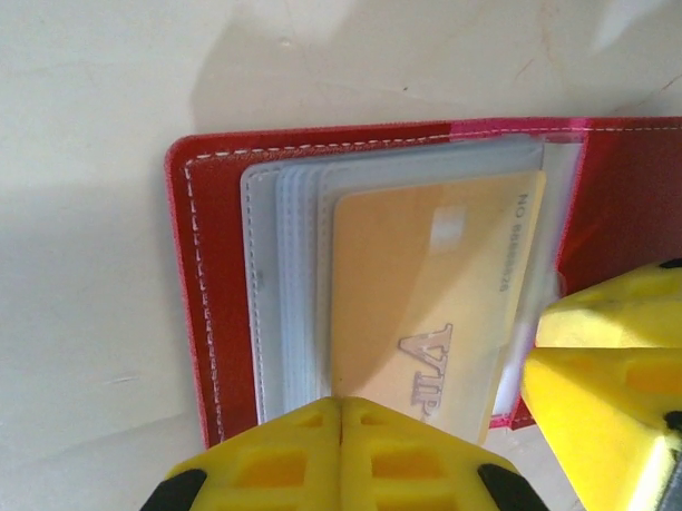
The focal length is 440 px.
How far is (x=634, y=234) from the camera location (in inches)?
4.98

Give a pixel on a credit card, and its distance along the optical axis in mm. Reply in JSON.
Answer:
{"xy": [424, 269], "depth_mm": 87}

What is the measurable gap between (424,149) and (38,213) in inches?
2.57

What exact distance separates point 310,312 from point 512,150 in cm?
5.0

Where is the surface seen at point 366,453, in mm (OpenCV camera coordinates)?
(4, 31, 68)

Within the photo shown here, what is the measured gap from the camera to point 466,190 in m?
0.08

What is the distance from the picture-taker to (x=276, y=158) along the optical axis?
7.4cm

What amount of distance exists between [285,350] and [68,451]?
0.155ft

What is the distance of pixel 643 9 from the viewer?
4.38 inches

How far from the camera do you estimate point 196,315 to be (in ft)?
0.26

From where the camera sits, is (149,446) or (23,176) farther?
(149,446)

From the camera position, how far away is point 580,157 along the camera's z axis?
108 millimetres

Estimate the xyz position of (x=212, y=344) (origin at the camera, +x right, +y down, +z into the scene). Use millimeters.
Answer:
(-24, 17, 82)

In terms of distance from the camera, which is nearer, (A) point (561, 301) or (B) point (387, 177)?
(B) point (387, 177)

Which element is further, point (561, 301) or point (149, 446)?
point (561, 301)

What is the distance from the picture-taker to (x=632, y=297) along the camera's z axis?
0.11 meters

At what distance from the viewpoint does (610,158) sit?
0.11 meters
